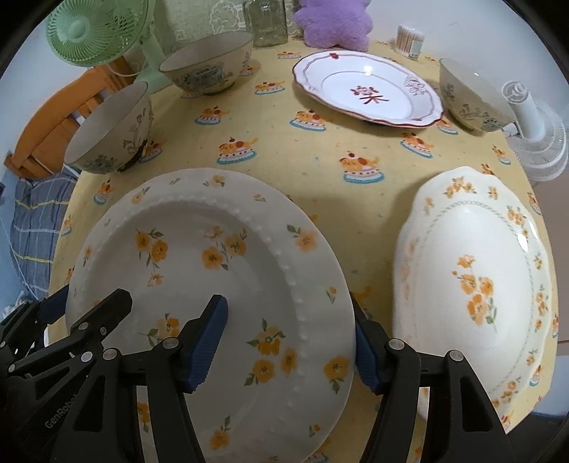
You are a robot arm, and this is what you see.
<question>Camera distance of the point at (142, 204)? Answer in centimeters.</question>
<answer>12.4cm</answer>
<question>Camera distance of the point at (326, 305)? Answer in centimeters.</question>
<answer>9.3cm</answer>
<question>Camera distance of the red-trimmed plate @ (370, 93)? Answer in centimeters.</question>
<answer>20.3cm</answer>
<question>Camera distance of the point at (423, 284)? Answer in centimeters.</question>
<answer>12.4cm</answer>
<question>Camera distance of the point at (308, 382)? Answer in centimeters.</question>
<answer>8.1cm</answer>
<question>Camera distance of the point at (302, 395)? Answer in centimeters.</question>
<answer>7.9cm</answer>
